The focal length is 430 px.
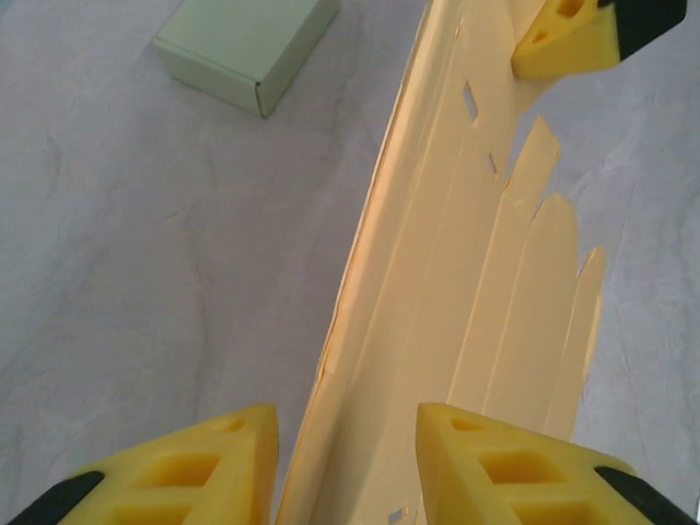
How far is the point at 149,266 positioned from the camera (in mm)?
343

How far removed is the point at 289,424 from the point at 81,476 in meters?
0.261

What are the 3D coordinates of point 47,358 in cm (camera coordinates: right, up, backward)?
(-22.2, -7.1, -31.9)

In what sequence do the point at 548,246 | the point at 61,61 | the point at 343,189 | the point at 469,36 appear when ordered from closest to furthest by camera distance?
the point at 469,36 < the point at 548,246 < the point at 343,189 < the point at 61,61

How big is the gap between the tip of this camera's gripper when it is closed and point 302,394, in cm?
23.4

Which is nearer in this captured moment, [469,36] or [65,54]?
[469,36]

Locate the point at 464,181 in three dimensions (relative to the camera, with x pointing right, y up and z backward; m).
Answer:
(0.046, 0.032, -0.165)

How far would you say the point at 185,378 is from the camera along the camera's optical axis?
31.7 centimetres

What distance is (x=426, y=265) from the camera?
0.151 m

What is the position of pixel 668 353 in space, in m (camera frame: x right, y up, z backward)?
(0.253, -0.070, -0.331)

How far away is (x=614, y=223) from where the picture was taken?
0.363 m

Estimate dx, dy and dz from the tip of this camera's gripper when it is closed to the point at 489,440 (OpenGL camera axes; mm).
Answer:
(24, 5, 21)

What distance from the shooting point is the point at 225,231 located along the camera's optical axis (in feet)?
1.159

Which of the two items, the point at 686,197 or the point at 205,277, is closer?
the point at 205,277

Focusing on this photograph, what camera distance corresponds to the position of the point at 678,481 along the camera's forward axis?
0.304 metres

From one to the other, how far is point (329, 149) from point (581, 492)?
35.0 centimetres

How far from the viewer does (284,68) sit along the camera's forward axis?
0.373 meters

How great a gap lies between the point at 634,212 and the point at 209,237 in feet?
1.188

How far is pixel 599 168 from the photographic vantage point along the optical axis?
1.242 ft

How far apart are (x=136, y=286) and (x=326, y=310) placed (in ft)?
0.497

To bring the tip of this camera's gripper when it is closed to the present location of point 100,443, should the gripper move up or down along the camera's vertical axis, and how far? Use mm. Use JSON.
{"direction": "down", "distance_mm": 93}

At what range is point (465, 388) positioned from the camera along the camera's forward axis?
7.68 inches

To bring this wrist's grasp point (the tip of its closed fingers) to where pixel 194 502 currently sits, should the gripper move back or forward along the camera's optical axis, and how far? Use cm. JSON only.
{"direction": "back", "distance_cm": 3.6}

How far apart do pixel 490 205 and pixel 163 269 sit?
25.9cm

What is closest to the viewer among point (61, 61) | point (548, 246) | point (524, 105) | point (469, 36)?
point (469, 36)

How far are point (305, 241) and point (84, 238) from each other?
0.180m
